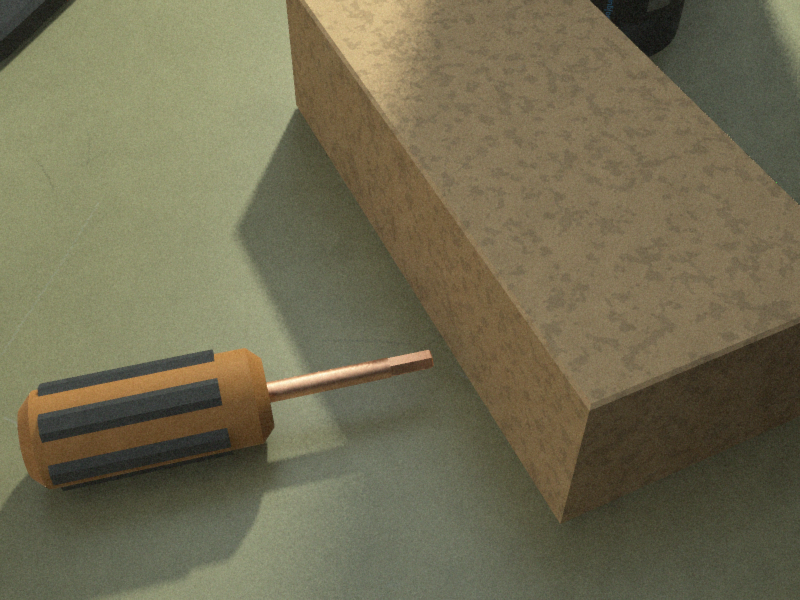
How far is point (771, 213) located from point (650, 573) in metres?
0.08

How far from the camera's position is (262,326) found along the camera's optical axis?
0.26 meters

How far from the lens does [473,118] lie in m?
0.24

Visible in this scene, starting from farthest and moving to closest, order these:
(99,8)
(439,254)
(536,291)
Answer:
(99,8) > (439,254) > (536,291)

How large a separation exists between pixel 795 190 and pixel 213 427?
0.578 ft

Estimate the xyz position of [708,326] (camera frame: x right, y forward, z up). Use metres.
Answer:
(0.060, 0.197, -0.005)

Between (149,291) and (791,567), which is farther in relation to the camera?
(149,291)

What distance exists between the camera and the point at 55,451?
21.0 centimetres

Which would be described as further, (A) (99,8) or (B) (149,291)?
(A) (99,8)

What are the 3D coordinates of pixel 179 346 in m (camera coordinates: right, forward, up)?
(-0.054, 0.251, -0.011)

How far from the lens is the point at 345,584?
0.21m

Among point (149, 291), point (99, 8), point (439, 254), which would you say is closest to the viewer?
point (439, 254)

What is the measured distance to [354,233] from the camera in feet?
0.90

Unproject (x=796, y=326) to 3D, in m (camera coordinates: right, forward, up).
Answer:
(0.078, 0.199, -0.005)

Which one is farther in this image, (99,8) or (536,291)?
(99,8)

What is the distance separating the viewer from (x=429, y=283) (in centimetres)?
24.7

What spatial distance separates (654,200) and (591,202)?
0.045 ft

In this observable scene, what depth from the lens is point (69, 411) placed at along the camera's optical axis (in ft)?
0.69

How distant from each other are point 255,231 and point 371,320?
45 mm

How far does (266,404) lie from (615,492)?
0.08 m

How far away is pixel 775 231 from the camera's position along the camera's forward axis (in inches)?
8.40

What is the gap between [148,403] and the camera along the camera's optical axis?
0.21 meters

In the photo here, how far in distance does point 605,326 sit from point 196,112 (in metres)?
0.16
